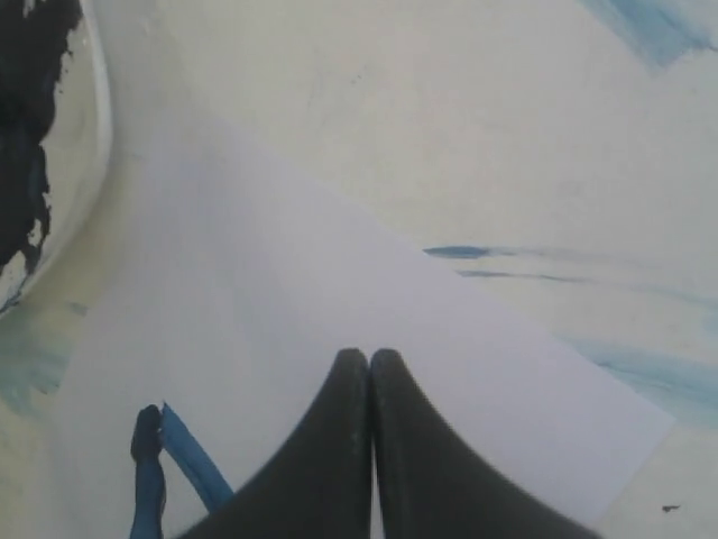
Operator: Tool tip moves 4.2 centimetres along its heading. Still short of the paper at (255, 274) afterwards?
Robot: yes
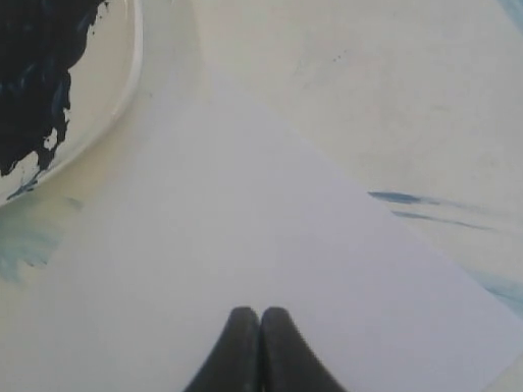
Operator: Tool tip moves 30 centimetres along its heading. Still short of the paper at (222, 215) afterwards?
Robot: no
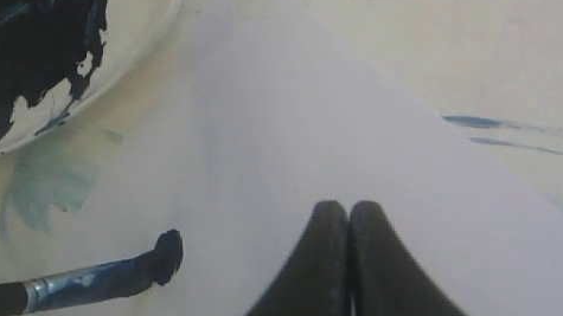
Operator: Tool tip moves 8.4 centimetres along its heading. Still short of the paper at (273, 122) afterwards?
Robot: yes
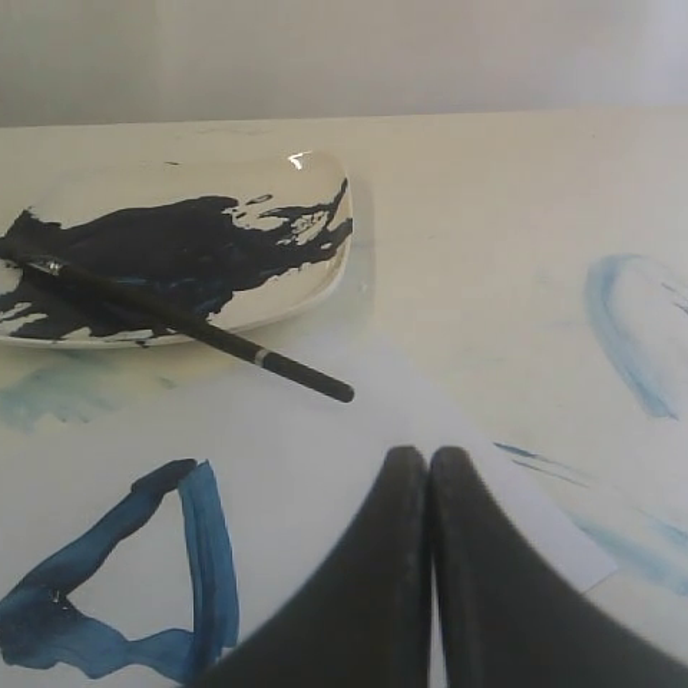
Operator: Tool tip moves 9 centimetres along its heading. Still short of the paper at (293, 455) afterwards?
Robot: yes
